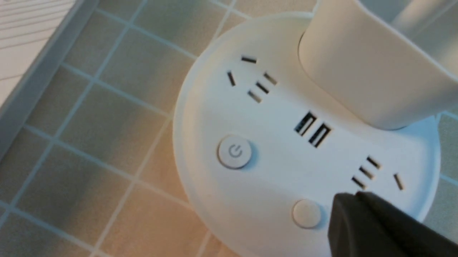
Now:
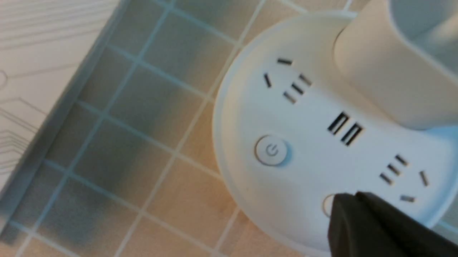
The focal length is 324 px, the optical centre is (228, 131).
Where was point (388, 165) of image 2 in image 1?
[360, 168]
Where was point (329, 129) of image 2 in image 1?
[296, 130]
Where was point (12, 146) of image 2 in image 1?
out of view
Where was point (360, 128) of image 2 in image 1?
[328, 129]
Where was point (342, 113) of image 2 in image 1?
[309, 113]
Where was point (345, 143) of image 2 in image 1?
[314, 145]
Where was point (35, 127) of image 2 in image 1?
out of view
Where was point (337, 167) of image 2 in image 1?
[309, 170]
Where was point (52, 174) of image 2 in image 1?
out of view
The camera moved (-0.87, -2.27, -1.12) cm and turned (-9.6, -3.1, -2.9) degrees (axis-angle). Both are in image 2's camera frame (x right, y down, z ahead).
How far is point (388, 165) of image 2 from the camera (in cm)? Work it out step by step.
Match in image 1: (360, 168)
Lens distortion: small
Without the rotation = (360, 168) rotated by (9.6, 3.1, 2.9) degrees = (379, 121)
Disparity in y = 121 - 165 = -44 px
Pixels from centre = 121 - 131 = -10 px
Depth = (focal length · move down - pixels from centre · move ahead) / disparity = (324 · (-2.27) - (-10) · (-1.12)) / (-44) = (-735.48 - 11.2) / (-44) = -746.68 / (-44) = 17.0 cm
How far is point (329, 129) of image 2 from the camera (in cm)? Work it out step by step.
Match in image 1: (296, 130)
Lens distortion: small
Without the rotation = (296, 130) rotated by (9.6, 3.1, 2.9) degrees = (317, 79)
Disparity in y = 79 - 129 = -50 px
Pixels from centre = 79 - 131 = -52 px
Depth = (focal length · move down - pixels from centre · move ahead) / disparity = (324 · (-2.27) - (-52) · (-1.12)) / (-50) = (-735.48 - 58.24) / (-50) = -793.72 / (-50) = 15.9 cm
